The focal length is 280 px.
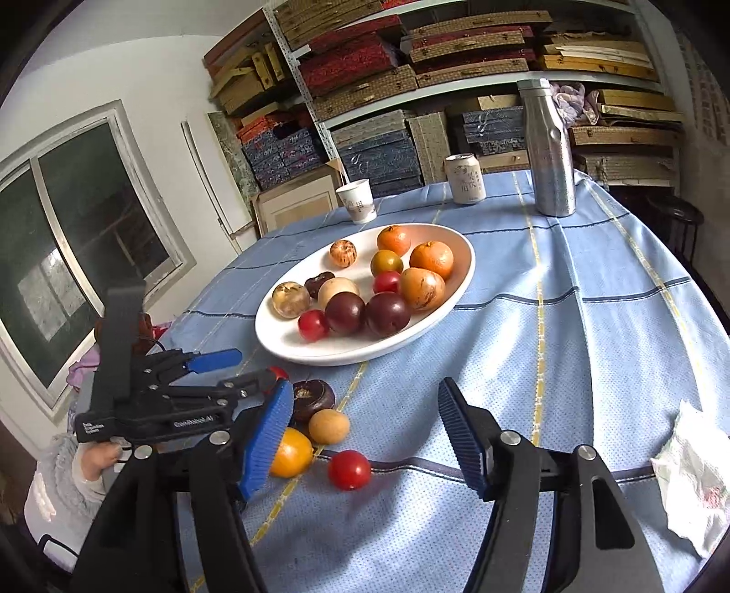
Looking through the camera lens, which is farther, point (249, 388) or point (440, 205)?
point (440, 205)

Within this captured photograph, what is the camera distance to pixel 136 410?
12.5 centimetres

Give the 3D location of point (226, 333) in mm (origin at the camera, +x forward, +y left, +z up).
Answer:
(395, 216, -35)

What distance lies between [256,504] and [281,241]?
627 millimetres

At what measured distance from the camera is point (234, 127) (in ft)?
4.624

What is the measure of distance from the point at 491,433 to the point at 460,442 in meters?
0.014

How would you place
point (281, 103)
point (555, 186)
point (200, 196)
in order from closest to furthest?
1. point (555, 186)
2. point (200, 196)
3. point (281, 103)

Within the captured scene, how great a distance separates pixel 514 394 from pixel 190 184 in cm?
173.1

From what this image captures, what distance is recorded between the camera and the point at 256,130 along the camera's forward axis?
1.406 m

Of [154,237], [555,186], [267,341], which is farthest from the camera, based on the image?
[154,237]

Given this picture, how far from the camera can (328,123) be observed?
1212 millimetres

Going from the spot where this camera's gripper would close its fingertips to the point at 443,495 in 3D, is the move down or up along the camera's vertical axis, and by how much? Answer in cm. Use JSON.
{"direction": "down", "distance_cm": 7.0}

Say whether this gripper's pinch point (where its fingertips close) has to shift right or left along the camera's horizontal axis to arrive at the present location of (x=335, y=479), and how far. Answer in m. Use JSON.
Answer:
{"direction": "left", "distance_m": 0.021}

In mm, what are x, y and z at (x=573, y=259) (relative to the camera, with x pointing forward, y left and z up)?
(250, -232, 58)

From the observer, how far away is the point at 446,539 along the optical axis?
0.110 m

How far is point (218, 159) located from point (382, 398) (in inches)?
69.79

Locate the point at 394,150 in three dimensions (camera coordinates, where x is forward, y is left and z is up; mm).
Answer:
(1234, -139, 800)

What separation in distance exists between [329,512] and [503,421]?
0.414 feet

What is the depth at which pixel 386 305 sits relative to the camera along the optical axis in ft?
0.774

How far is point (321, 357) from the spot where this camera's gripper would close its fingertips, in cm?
9.2

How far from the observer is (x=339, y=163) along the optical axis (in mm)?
1301

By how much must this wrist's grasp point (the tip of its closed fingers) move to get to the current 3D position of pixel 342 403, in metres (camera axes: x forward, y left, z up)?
(0.090, 0.021, -0.039)

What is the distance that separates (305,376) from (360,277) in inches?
6.14

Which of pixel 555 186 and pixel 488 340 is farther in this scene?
pixel 555 186

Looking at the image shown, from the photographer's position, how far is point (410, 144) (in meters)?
1.193

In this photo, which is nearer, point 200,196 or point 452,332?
point 452,332

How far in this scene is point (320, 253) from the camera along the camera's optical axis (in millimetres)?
409
